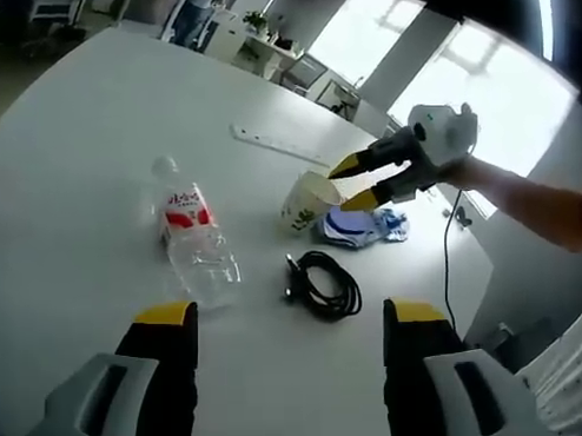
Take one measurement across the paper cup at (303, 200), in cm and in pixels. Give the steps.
Real size ≈ 5.4 cm
Endpoints: (293, 187), (317, 218)
Size in the image = √((317 − 293)² + (218 − 187)²) = 39 px
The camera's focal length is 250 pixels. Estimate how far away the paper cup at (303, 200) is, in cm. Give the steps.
Depth = focal length × real size ÷ size in the image = 250 × 5.4 ÷ 39 = 34.6 cm
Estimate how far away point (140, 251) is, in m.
0.212
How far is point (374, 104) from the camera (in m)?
2.958
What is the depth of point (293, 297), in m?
0.281
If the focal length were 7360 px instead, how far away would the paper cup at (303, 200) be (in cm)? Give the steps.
Depth = focal length × real size ÷ size in the image = 7360 × 5.4 ÷ 39 = 1019.1 cm
